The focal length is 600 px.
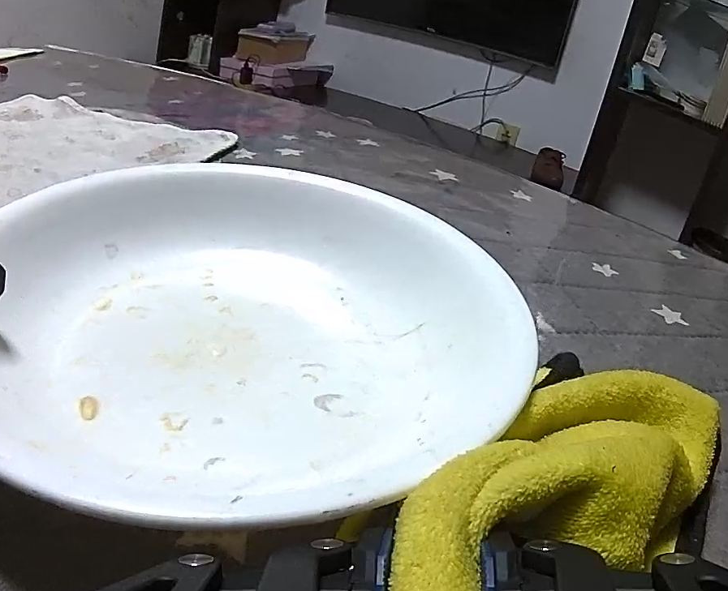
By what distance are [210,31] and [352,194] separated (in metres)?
2.608

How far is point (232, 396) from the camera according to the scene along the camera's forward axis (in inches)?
8.15

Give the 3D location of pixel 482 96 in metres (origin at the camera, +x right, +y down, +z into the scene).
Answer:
(0.447, -0.796, 2.277)

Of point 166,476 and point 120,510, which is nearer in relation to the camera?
point 120,510

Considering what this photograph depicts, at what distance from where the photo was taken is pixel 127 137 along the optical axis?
1.552 ft

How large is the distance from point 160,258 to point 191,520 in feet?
0.593

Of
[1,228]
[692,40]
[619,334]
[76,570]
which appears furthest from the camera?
[692,40]

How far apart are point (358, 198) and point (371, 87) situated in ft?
7.807

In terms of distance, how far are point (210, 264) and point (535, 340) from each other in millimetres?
155

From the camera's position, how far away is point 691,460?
16.2 centimetres

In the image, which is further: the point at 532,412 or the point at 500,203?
the point at 500,203

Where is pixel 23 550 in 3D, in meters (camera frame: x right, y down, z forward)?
(-0.098, 0.067, 0.139)

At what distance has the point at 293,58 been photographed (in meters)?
2.506

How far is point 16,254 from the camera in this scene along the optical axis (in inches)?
8.96

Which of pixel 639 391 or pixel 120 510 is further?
pixel 639 391

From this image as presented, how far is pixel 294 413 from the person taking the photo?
20.3cm

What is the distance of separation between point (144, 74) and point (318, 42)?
2027 millimetres

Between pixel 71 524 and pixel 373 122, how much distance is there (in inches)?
84.99

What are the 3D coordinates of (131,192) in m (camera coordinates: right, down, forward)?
(-0.108, -0.050, 0.266)

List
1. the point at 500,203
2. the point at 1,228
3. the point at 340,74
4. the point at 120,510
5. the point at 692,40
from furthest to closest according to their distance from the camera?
the point at 340,74 → the point at 692,40 → the point at 500,203 → the point at 1,228 → the point at 120,510

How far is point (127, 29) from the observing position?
2.359 metres

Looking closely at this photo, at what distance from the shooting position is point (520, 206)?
1.533ft

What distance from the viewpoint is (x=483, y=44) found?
2.175 m
